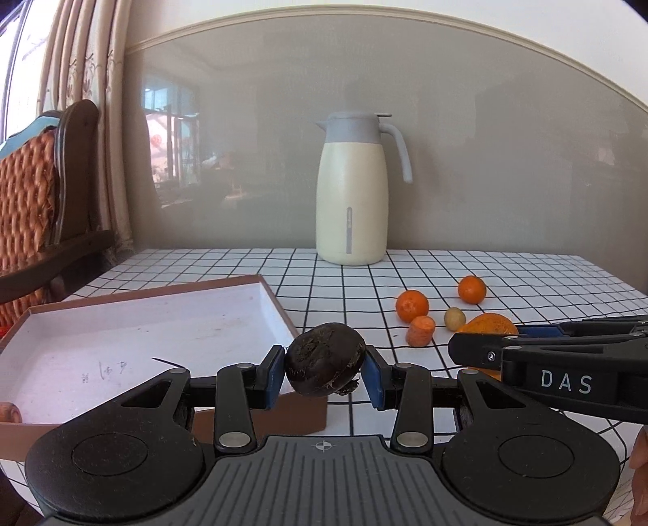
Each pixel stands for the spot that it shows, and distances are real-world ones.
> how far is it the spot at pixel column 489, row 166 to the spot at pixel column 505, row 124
My estimate is 11.7 cm.
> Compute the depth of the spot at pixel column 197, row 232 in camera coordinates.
66.0 cm from the camera.
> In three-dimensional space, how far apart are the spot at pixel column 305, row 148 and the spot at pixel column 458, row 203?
Roughly 35.3 cm.
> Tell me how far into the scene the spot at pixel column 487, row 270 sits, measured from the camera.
The camera is 50.9 cm from the spot at pixel column 487, row 270.
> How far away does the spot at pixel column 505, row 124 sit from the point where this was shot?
Roughly 53.6 cm.
